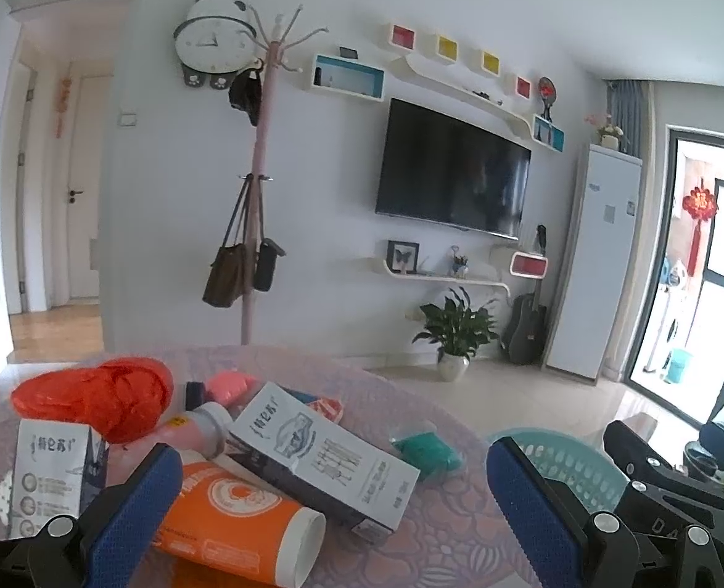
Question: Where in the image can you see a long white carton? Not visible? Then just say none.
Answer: 324,462

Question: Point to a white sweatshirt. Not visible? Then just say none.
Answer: none

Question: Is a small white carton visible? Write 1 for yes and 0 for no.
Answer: 1

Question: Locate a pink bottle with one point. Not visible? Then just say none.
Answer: 207,425

